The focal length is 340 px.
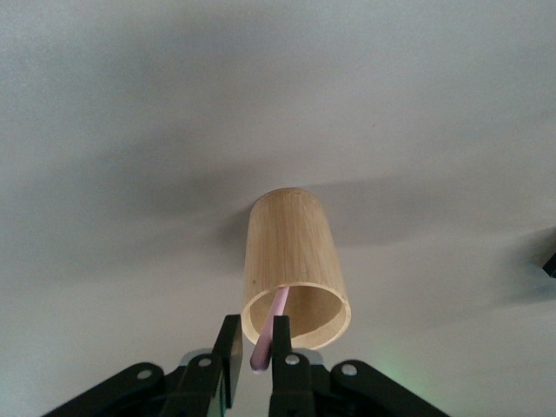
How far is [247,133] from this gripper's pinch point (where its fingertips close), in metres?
0.18

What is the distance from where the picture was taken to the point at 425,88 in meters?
0.28

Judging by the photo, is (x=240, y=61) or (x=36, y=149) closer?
(x=240, y=61)

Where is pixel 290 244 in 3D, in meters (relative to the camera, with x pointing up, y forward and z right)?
(-0.027, 0.262, 0.008)

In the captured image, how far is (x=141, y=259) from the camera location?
1.224 ft

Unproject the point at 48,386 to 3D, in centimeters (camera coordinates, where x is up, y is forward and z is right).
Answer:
(-27.0, 51.1, -35.5)

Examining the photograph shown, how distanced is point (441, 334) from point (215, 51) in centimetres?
45.6

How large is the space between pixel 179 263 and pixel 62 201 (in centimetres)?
13.1

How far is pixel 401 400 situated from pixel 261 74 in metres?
0.24

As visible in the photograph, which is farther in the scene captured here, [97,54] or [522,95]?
[522,95]

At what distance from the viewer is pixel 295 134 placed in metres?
0.30

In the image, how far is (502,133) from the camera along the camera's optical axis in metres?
0.30

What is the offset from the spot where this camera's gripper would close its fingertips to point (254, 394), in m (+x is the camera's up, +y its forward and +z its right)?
(-0.241, 0.379, -0.030)

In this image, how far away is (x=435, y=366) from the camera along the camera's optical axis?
0.51 m

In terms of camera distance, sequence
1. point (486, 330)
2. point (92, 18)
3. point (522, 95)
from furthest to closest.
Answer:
point (486, 330) → point (522, 95) → point (92, 18)

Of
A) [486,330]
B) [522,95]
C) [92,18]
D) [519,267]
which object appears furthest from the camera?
[486,330]

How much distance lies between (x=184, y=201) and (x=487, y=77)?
0.946 feet

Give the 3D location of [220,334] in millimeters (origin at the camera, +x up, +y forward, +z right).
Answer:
(-52, 140, -25)

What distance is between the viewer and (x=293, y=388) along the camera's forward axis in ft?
0.32

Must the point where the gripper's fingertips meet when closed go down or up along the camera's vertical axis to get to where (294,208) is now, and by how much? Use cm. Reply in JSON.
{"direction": "up", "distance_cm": 6.1}

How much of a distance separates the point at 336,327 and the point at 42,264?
0.33 meters

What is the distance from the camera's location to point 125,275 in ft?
1.27

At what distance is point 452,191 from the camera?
1.094ft

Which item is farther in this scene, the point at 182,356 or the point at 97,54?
the point at 182,356

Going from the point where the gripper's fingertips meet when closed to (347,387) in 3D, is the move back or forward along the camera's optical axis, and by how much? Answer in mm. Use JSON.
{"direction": "back", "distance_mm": 61}

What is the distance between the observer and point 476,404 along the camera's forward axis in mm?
582
